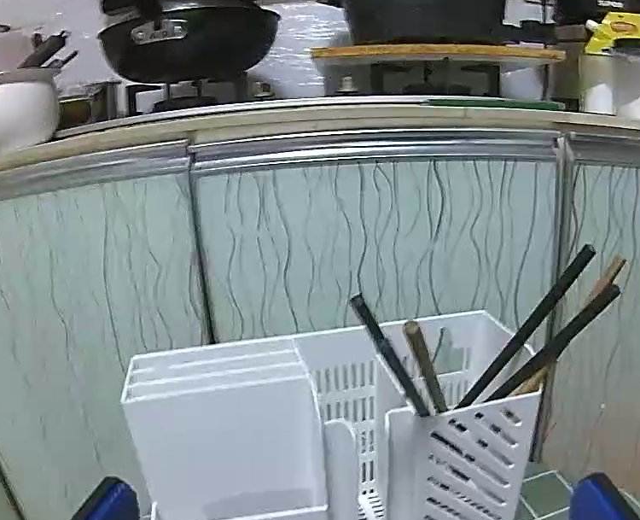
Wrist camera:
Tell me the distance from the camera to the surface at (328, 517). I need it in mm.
281 mm
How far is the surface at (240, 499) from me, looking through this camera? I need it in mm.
283 mm
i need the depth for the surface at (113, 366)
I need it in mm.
687 mm
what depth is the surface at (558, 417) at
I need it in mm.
672 mm
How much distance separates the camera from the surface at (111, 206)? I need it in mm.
626 mm
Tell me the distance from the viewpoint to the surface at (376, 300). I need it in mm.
651 mm
